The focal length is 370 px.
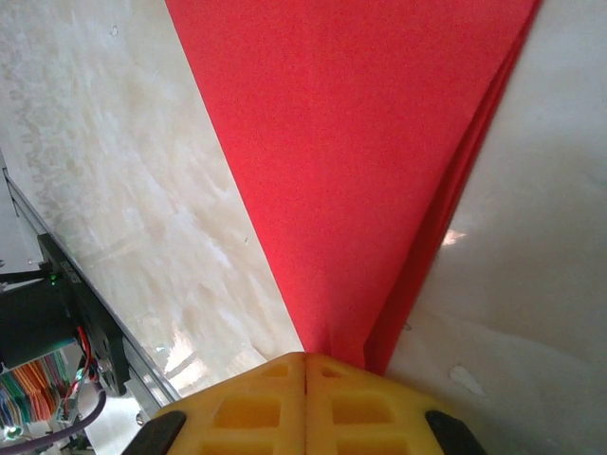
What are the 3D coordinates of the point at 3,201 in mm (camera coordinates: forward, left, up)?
(536, 436, 44)

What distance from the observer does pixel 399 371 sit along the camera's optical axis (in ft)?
0.261

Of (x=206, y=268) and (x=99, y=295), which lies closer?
(x=206, y=268)

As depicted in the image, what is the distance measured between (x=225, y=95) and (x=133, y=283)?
14.9 cm

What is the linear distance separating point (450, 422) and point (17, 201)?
2.015 feet

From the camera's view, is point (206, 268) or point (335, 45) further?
point (206, 268)

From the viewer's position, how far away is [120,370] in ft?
0.925

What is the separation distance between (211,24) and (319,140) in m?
0.044

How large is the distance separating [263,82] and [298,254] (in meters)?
0.040

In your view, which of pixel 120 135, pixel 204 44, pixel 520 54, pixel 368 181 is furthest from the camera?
pixel 120 135

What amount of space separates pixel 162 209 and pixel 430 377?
116 mm

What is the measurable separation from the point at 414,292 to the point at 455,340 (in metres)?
0.011

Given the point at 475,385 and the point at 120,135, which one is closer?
the point at 475,385

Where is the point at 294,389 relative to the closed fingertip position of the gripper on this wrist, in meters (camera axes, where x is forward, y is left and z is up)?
(-0.022, 0.002, 0.005)

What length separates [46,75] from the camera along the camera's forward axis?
216 mm

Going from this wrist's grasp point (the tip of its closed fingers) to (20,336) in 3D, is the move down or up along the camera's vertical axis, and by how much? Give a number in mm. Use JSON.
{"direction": "down", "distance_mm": 47}

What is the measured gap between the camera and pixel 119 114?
15.2 cm

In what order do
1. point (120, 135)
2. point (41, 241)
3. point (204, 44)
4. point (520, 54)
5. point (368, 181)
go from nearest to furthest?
1. point (520, 54)
2. point (368, 181)
3. point (204, 44)
4. point (120, 135)
5. point (41, 241)

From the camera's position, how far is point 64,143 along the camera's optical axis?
23.2 cm

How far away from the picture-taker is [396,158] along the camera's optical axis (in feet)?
0.210

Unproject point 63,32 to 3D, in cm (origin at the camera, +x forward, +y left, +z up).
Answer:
(17.4, 11.4, 9.4)

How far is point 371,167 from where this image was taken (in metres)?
0.068

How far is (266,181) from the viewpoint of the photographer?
92 millimetres

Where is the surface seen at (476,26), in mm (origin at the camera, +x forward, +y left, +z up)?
(49, -23, 28)

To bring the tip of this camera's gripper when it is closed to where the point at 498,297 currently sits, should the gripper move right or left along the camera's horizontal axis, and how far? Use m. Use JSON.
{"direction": "right", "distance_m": 0.031}

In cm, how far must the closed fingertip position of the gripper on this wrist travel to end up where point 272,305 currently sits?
2.3

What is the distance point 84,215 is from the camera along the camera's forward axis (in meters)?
0.245
